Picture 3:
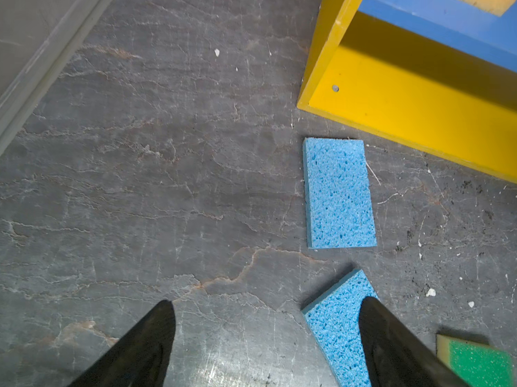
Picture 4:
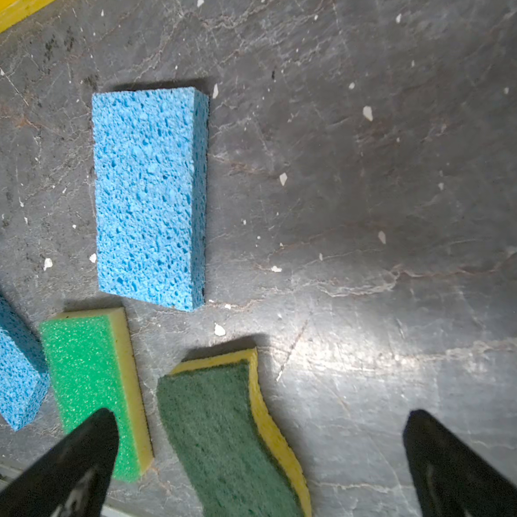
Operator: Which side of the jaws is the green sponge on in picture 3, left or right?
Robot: right
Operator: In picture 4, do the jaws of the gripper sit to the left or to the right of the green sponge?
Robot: right
